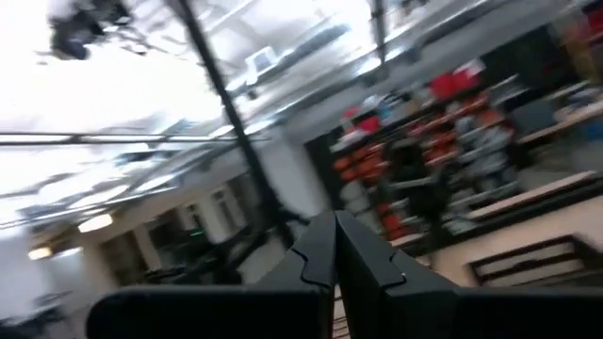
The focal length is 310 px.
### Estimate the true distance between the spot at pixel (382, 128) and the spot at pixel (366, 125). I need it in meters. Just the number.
0.13

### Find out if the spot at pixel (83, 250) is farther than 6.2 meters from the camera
No.

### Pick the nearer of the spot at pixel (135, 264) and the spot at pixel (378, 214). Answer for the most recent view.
spot at pixel (378, 214)

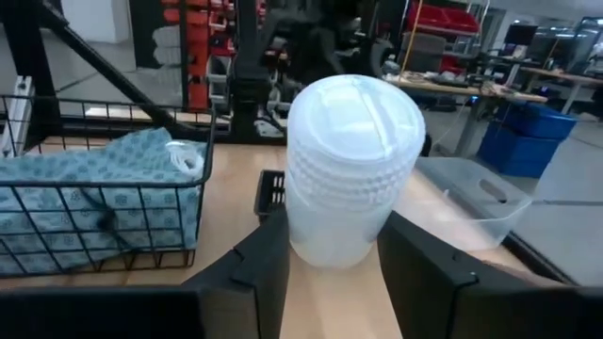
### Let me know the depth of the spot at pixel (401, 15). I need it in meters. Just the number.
3.97

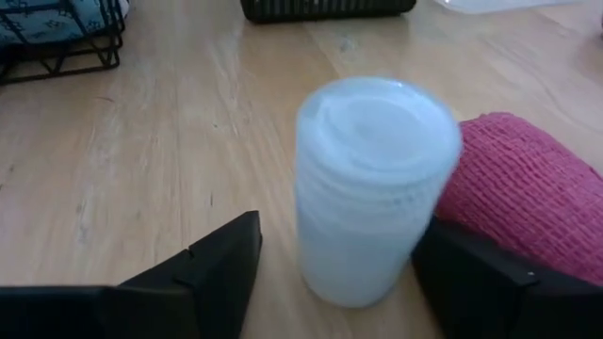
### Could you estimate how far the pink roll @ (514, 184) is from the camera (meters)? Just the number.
0.08

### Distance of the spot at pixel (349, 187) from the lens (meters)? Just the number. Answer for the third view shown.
0.07

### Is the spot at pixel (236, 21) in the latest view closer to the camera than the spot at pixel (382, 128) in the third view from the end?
Yes.

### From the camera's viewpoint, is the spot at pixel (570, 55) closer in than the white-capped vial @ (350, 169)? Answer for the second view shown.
No.

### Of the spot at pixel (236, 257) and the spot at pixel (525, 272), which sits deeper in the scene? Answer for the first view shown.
spot at pixel (236, 257)

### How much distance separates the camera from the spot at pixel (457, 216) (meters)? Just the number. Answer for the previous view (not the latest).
0.50

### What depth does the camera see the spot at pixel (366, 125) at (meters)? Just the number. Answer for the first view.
2.41

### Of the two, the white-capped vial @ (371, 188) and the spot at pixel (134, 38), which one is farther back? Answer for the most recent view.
spot at pixel (134, 38)

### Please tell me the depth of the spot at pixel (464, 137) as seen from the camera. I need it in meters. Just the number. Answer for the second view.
2.73

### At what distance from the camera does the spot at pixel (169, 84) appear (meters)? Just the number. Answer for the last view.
0.16

